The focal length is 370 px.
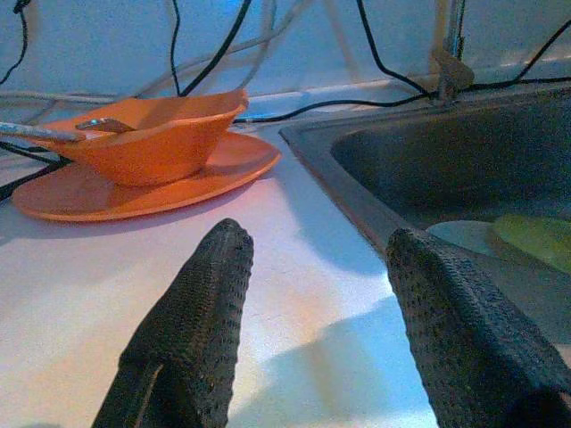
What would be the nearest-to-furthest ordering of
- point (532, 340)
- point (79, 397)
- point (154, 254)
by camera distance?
point (532, 340), point (79, 397), point (154, 254)

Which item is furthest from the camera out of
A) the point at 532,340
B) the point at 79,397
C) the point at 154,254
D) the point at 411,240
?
the point at 154,254

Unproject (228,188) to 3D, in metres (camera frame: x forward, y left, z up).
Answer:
(0.284, 0.046, 0.021)

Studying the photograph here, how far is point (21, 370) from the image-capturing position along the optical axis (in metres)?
0.150

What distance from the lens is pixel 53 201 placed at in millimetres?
301

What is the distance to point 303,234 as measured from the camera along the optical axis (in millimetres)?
229

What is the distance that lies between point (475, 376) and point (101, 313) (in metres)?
0.173

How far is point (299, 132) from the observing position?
454mm

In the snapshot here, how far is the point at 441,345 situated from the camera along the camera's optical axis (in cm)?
6.9

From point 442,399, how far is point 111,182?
0.335 m

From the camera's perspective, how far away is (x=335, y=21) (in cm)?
49.4

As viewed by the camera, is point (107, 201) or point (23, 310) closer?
point (23, 310)

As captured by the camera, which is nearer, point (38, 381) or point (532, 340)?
point (532, 340)

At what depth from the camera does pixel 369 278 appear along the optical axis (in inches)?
7.14

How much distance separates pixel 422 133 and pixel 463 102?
99 mm

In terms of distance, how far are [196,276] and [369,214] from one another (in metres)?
0.187

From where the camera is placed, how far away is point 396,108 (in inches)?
20.89

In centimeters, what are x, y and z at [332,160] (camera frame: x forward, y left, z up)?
(35.9, -4.4, 5.4)

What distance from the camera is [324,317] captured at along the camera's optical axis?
159mm

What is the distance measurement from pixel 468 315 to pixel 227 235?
0.055 meters

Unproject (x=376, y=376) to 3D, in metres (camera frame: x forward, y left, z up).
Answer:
(0.130, -0.032, -0.059)

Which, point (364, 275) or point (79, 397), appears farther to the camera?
point (364, 275)

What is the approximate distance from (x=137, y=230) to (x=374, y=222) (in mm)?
165
